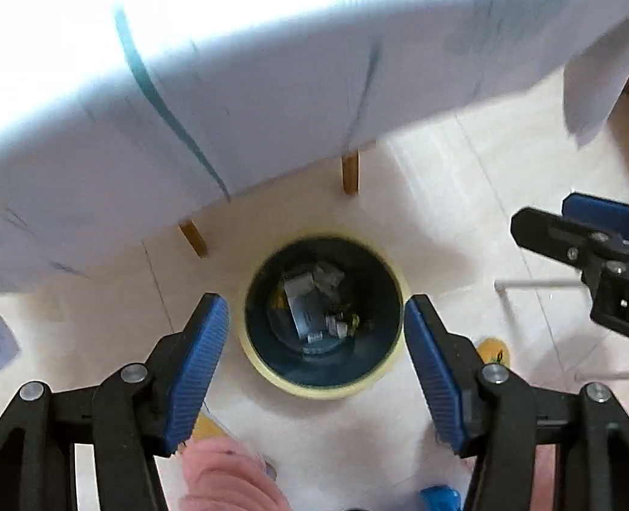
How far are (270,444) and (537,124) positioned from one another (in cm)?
102.4

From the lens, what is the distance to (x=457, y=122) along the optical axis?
809 millimetres

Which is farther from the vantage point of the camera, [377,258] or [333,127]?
[377,258]

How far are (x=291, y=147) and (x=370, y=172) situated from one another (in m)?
0.599

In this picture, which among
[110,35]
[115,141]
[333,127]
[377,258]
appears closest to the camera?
[110,35]

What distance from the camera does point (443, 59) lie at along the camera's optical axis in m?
0.172

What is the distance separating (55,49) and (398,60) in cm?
15.4

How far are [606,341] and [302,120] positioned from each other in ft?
3.398

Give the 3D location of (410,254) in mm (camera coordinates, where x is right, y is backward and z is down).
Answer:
(205, -772, 1)

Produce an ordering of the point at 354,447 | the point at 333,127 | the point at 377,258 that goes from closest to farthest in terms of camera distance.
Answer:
the point at 333,127, the point at 377,258, the point at 354,447

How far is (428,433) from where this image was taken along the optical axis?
0.742 metres

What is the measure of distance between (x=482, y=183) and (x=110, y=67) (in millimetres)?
844

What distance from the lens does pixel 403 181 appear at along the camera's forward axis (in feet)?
2.583

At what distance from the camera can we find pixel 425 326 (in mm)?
104

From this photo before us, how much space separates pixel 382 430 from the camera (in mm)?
737

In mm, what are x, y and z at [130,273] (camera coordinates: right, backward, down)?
(-411, -758, 48)

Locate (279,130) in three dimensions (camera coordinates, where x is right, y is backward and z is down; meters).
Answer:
(-0.019, -0.187, -0.065)

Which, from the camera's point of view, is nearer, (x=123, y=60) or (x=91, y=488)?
(x=123, y=60)

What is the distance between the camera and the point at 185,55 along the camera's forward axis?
109 mm

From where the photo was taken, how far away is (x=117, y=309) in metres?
0.747

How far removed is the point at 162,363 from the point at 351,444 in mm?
753

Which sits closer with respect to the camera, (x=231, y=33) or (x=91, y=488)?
(x=231, y=33)

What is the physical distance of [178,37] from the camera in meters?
0.105
